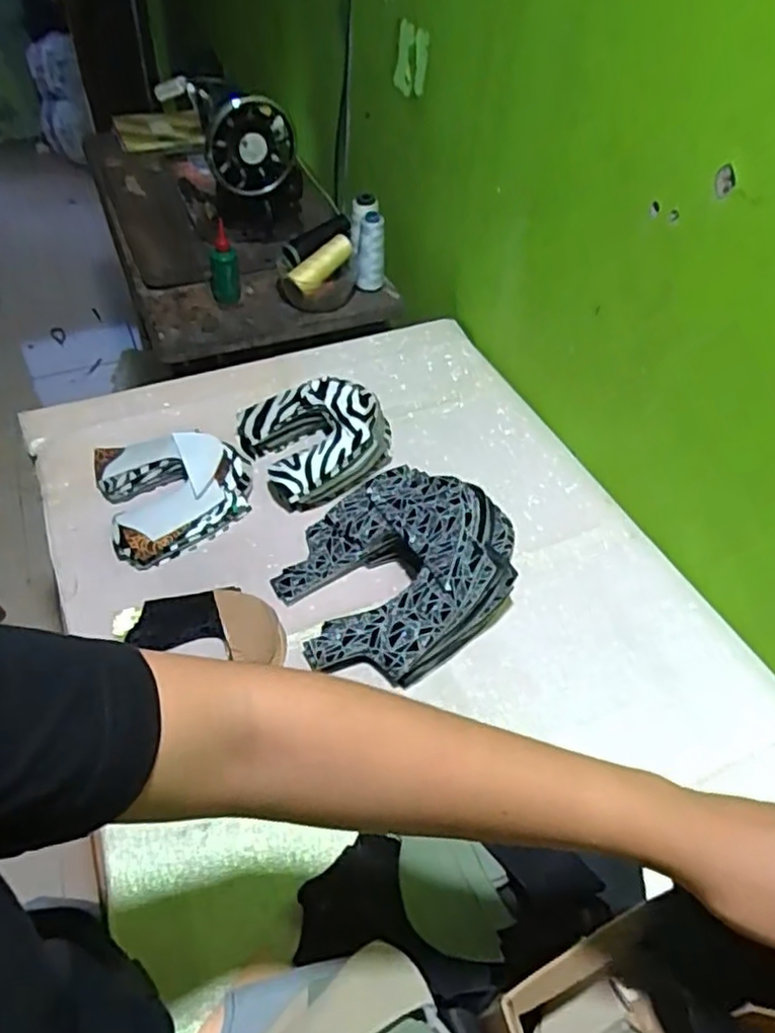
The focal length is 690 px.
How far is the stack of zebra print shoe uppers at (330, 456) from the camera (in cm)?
80.9
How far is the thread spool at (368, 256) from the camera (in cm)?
106.3
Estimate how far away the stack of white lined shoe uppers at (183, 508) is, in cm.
76.9
